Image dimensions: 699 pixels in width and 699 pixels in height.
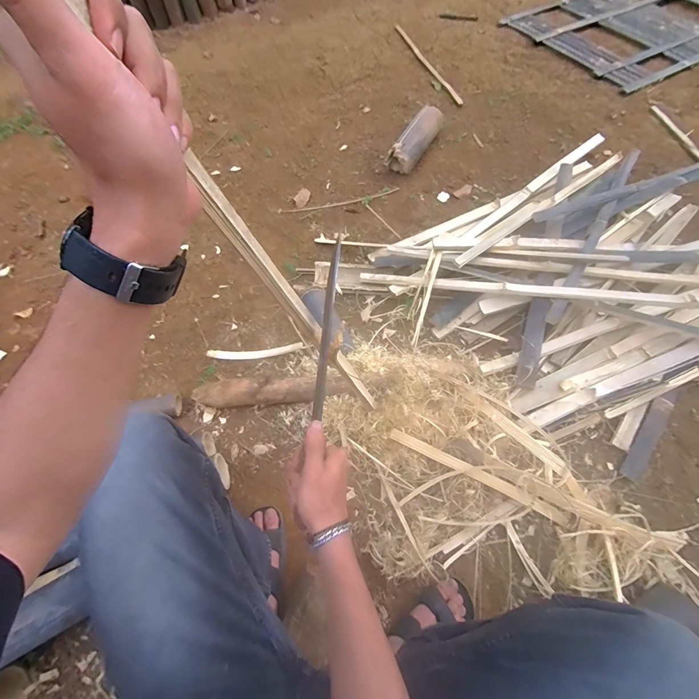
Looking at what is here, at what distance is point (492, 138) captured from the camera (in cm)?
138.8

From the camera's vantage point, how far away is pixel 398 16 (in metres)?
1.87

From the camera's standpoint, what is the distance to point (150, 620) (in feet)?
1.23

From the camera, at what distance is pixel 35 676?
1.980 ft

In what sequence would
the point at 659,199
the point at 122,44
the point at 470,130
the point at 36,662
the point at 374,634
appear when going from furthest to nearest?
the point at 470,130, the point at 659,199, the point at 36,662, the point at 374,634, the point at 122,44

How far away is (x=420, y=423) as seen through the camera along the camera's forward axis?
799 mm

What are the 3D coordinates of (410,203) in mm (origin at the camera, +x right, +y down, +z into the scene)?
(225, -536, 1241)

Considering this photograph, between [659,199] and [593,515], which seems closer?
[593,515]

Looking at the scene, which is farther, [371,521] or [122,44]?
[371,521]

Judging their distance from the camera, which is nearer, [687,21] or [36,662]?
[36,662]

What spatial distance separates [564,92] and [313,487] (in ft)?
6.59

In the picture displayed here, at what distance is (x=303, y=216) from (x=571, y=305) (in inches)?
35.59

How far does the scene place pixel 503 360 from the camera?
855 mm

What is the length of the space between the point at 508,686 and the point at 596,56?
7.966 feet

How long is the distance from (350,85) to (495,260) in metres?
1.20

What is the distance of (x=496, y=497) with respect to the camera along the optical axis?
0.72 m

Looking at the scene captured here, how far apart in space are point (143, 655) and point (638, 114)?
2.24 m

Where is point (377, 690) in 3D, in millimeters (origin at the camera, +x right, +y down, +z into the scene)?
(24, 290, 288)

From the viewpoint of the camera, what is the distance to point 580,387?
2.710ft

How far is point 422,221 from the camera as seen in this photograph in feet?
3.89

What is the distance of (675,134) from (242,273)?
181.3 centimetres

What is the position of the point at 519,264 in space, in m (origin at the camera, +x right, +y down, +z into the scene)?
(0.482, -0.242, 0.959)

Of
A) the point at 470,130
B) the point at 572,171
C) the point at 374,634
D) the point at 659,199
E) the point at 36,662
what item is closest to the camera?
the point at 374,634
